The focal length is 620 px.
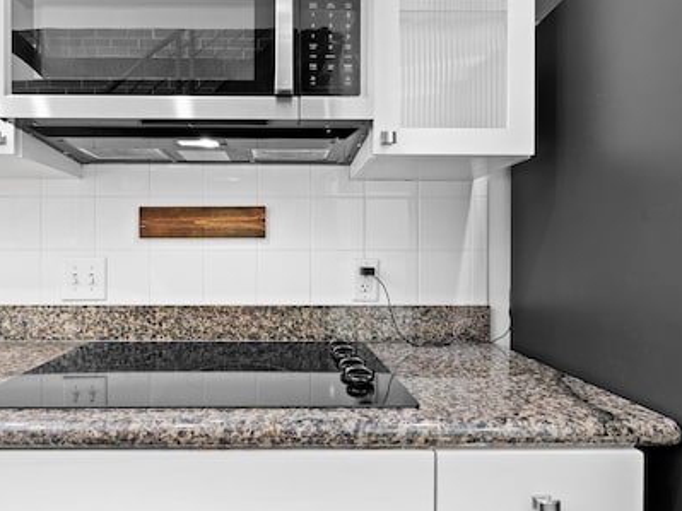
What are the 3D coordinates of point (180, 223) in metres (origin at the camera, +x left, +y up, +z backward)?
(0.44, 0.09, -1.66)

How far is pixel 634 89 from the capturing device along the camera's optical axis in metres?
1.09

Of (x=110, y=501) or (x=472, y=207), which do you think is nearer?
(x=110, y=501)

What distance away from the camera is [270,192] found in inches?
66.2

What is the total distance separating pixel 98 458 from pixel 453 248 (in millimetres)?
1098

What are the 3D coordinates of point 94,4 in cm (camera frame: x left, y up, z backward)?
(48, 49, -118)

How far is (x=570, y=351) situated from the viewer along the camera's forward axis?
52.5 inches

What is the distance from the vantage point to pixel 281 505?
0.95m

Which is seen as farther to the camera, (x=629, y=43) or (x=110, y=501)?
(x=629, y=43)

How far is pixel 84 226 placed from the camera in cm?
164

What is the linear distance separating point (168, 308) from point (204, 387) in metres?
0.57

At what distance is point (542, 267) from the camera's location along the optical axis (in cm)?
148

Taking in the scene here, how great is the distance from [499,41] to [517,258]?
572 mm

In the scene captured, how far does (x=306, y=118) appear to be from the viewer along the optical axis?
4.04ft

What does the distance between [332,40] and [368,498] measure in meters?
0.84

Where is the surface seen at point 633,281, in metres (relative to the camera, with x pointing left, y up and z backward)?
(-0.49, -0.04, -1.10)

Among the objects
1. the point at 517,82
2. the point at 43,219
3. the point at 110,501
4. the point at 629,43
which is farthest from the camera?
the point at 43,219

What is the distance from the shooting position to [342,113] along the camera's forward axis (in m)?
1.24

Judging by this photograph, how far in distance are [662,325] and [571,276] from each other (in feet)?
1.06

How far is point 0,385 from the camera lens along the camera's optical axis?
43.4 inches

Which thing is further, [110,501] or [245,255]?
[245,255]

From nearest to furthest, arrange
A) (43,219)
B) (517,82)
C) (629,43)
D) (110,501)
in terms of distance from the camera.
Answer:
(110,501)
(629,43)
(517,82)
(43,219)

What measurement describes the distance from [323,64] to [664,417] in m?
0.85
